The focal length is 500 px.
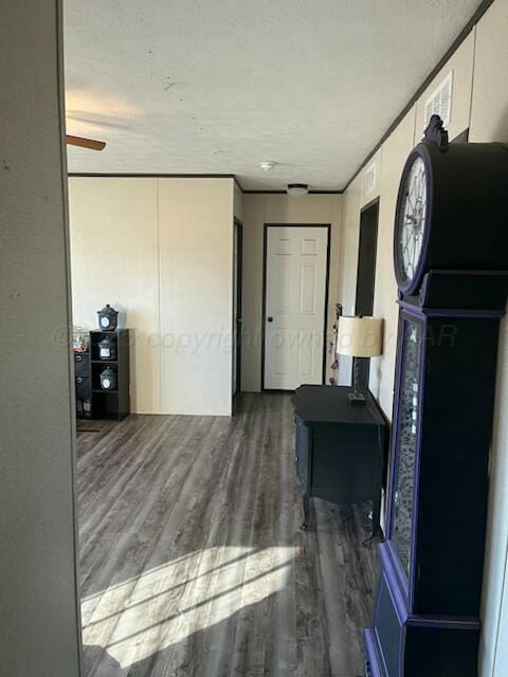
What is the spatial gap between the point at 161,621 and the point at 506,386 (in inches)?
72.7

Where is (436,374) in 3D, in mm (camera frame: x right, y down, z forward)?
(529, 106, 1442)

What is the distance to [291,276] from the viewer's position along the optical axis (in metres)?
6.21

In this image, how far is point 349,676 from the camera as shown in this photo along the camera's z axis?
1.99 m

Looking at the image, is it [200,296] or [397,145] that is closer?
[397,145]

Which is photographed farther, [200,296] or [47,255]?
[200,296]

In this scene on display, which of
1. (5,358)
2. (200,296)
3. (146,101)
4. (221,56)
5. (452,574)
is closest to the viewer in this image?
(5,358)

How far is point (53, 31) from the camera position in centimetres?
104

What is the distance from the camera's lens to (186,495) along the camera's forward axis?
354 centimetres

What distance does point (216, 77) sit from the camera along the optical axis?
240cm

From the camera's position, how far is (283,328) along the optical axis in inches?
248

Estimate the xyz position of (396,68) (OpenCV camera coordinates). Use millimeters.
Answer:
(643, -1222, 2248)

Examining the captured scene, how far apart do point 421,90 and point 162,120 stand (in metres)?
1.56

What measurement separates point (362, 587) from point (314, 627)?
0.42 m

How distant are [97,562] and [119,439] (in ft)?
6.65

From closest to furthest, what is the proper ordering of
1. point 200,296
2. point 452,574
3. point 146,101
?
point 452,574, point 146,101, point 200,296

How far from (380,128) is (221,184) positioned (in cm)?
221

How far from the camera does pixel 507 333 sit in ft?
4.61

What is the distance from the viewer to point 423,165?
142 cm

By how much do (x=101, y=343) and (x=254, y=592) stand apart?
325 centimetres

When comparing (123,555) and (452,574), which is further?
(123,555)

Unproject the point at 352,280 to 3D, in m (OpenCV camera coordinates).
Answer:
(0.95, -0.55, 4.77)

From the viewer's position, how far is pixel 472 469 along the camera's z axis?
1.48m
